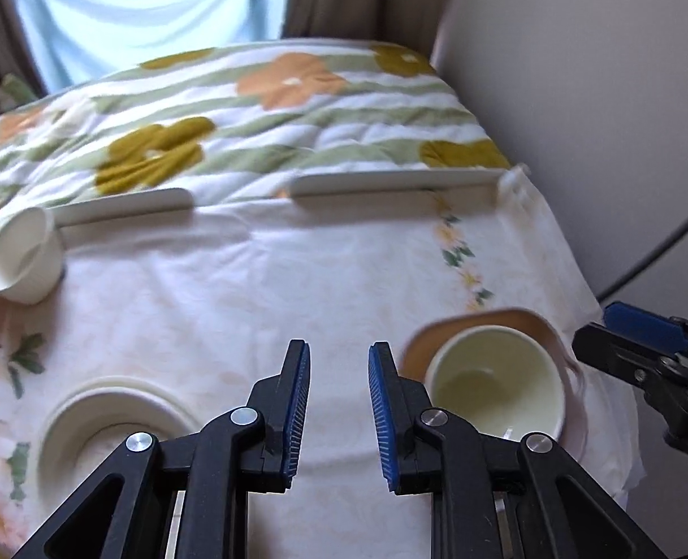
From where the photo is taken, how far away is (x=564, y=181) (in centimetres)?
67.4

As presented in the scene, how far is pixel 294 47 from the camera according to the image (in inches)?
34.51

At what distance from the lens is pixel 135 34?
3.015 ft

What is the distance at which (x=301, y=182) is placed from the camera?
346 mm

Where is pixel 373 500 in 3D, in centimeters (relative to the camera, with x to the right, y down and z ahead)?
(2.3, 16.7, 22.5)

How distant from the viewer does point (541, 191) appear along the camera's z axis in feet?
2.491

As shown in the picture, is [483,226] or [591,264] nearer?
[483,226]

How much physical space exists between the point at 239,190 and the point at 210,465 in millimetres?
597

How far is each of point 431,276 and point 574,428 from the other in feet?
0.647

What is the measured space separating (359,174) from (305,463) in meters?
0.276

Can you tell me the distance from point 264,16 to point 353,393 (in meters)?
1.391

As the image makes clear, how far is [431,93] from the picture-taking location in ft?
2.756

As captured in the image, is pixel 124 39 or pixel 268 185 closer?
pixel 268 185

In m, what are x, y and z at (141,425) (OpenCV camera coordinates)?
(-0.152, 0.113, 0.215)

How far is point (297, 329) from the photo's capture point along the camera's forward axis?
0.964ft

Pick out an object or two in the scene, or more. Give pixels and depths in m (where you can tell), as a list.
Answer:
- flowered quilt (227,116): 0.717 m
- table (284,268): 0.323 m
- small white ribbed bowl (21,257)
- cream bowl (496,390): 0.248 m
- brown two-handled plate (510,320): 0.244 m
- wall (623,87)

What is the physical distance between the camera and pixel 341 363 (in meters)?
0.282

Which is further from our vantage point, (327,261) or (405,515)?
(327,261)
